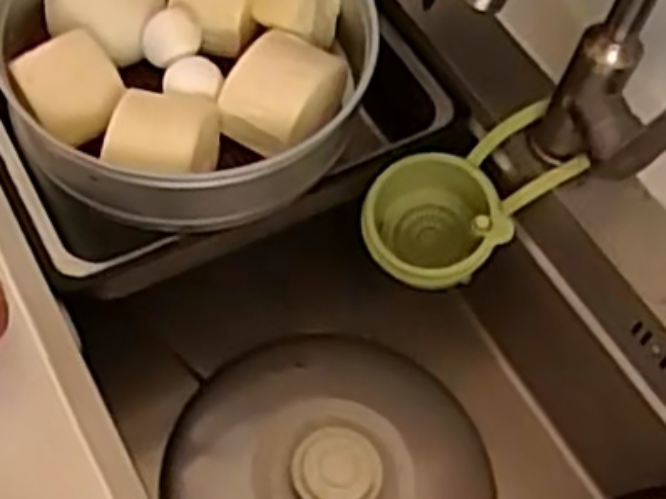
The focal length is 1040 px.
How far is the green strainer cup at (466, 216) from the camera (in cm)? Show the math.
Edge pixels: (397, 281), (585, 155)
Actual size ~ 17.5 cm
Size in pixels = sqrt((585 - 397)**2 + (281 - 155)**2) = 226 px
Depth = focal length * actual size / size in pixels = 1040 * 17.5 / 226 = 80.5 cm
